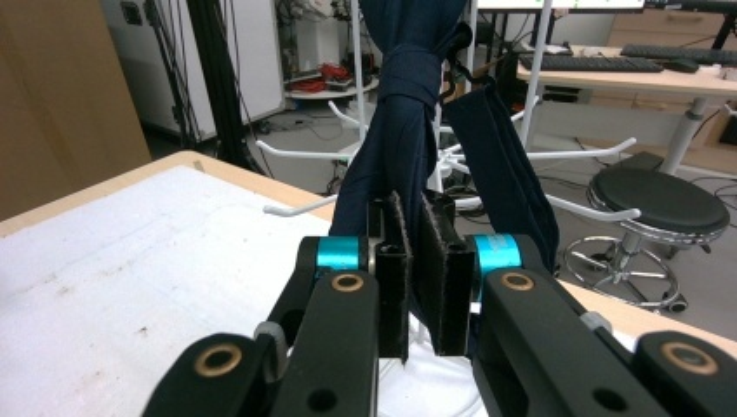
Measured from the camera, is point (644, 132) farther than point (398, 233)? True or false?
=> True.
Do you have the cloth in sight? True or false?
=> True.
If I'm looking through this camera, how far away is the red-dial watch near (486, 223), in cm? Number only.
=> Red-dial watch not found.
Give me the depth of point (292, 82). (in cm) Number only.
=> 291.0
